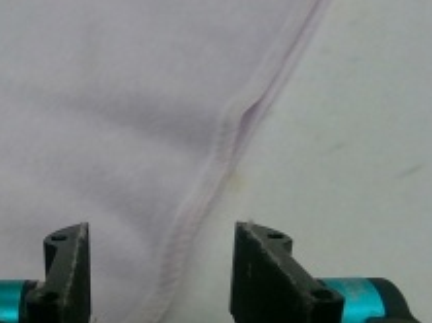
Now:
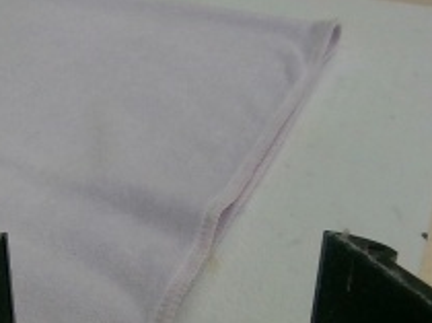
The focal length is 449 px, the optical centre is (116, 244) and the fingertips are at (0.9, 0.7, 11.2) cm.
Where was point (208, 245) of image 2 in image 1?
[228, 158]
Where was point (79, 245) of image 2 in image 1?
[69, 170]
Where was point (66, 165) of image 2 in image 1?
[51, 75]
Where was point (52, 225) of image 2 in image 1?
[36, 148]
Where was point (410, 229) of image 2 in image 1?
out of view
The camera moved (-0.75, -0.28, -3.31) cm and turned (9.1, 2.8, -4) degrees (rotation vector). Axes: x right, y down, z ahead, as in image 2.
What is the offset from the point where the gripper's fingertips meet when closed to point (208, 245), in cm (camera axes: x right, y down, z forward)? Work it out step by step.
Same point in image 1: (228, 158)
Lens distortion: small
Corrected for the turn = (228, 158) rotated by (-9.1, -2.8, 4) degrees = (206, 238)
Disparity in y = 238 − 245 = -7 px, too small to triangulate
Depth ≈ 18.9 cm
Right of the camera = (x − centre x) × depth / focal length = (208 − 116) × 18.9 / 449 = 3.9 cm
Down from the camera = (y − centre y) × depth / focal length = (245 − 244) × 18.9 / 449 = 0.0 cm
From the fingertips = (right, down, depth) − fingertips = (3.9, 0.0, 18.9) − (0.9, 0.7, 11.2) = (3.0, -0.7, 7.7) cm
Would the fingertips close on that exact spot? no
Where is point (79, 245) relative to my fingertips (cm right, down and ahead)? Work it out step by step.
Same point in image 1: (69, 170)
Lens distortion: small
Corrected for the turn = (69, 170) rotated by (-9.1, -2.8, 4) degrees = (50, 238)
Disparity in x = 50 − 79 = -29 px
Pixels from centre = 50 − 116 = -66 px
Depth = (focal length × move right − pixels from centre × move ahead) / disparity = (449 × (-0.75) − (-66) × (-3.31)) / (-29) = (-336.75 − 218.46) / (-29) = -555.21 / (-29) = 19.1 cm
Right of the camera = (x − centre x) × depth / focal length = (79 − 116) × 19.1 / 449 = -1.6 cm
Down from the camera = (y − centre y) × depth / focal length = (245 − 244) × 19.1 / 449 = 0.0 cm
From the fingertips = (right, down, depth) − fingertips = (-1.6, 0.0, 19.1) − (0.9, 0.7, 11.2) = (-2.5, -0.7, 7.9) cm
Would the fingertips close on that exact spot? no
